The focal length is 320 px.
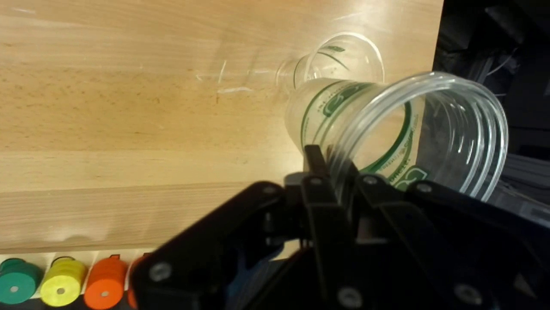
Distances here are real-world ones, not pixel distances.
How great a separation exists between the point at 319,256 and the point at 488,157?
15.0 centimetres

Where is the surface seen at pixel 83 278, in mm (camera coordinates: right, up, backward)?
(-206, -131, -338)

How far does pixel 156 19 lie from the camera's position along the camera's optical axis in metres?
0.340

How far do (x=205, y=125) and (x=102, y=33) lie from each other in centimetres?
13.9

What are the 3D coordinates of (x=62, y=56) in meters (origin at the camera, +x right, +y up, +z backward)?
(-0.216, 0.100, -0.318)

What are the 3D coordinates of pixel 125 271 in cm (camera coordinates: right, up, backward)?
(-17.2, -13.1, -35.9)

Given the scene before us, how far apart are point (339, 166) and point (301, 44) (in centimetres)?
29.2

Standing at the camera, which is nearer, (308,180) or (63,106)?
(308,180)

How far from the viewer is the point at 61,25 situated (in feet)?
1.029

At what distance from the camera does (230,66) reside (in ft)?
1.220

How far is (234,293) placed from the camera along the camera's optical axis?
8.8 cm

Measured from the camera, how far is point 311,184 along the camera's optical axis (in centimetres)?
12.4

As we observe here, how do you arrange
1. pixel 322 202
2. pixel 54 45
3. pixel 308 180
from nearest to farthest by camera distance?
pixel 322 202
pixel 308 180
pixel 54 45

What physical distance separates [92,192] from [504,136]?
0.374 m

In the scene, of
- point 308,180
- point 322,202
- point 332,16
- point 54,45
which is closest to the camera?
point 322,202

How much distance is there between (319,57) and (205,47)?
14.6 centimetres

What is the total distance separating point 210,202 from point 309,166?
0.270 meters

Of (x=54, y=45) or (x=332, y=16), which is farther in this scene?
(x=332, y=16)

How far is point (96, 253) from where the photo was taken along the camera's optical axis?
0.357m

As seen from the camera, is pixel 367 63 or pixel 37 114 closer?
pixel 37 114

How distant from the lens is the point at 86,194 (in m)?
0.346

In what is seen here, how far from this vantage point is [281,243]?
4.88 inches

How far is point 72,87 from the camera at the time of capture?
0.325 m
